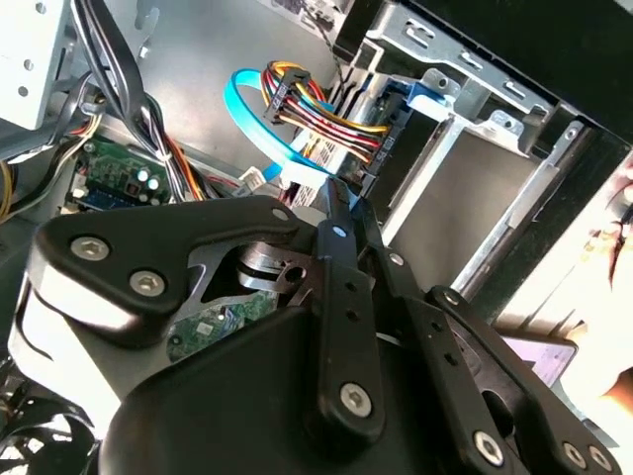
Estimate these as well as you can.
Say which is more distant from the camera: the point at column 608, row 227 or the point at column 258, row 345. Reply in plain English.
The point at column 608, row 227.
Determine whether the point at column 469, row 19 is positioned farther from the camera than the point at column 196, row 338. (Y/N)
N
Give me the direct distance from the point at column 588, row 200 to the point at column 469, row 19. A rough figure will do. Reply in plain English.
That's roughly 4 inches.
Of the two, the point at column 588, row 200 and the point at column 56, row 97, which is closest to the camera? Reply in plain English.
I'd say the point at column 588, row 200.
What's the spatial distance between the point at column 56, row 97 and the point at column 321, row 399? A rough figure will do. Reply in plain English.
Just about 10 inches.
